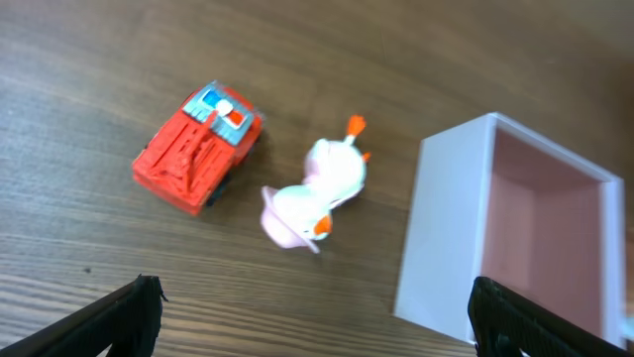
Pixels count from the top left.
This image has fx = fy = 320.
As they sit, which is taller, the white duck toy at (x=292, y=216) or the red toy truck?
The red toy truck is taller.
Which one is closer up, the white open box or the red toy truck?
That would be the red toy truck.
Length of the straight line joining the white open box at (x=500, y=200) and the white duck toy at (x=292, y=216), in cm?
The distance is about 28.4 cm.
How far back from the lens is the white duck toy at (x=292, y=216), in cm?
Estimated at 24.0 cm.
